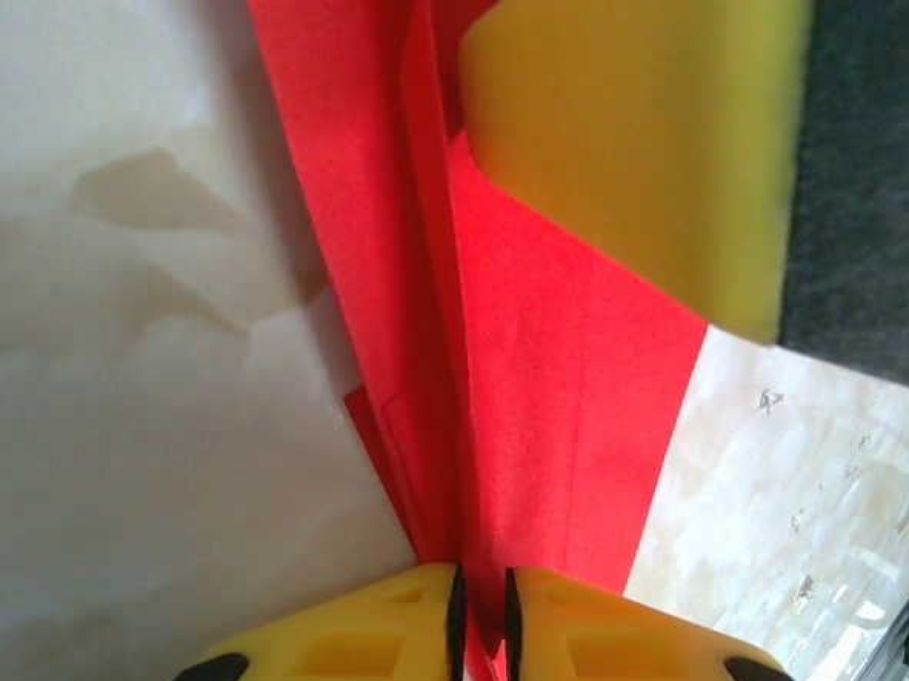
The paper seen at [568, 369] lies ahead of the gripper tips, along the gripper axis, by 20 mm.
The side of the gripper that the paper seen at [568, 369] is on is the right.
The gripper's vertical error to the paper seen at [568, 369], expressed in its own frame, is 29 mm up.
